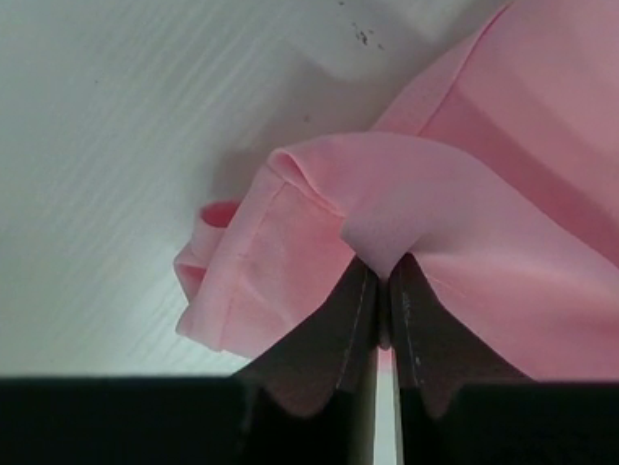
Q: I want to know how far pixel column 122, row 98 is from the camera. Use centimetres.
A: 21.2 cm
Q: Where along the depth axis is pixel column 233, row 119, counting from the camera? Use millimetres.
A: 211 mm
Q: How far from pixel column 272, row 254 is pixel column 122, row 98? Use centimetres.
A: 7.1 cm
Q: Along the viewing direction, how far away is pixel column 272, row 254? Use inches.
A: 7.9 in
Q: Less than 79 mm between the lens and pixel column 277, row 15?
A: Nope
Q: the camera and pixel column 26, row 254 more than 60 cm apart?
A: Nope
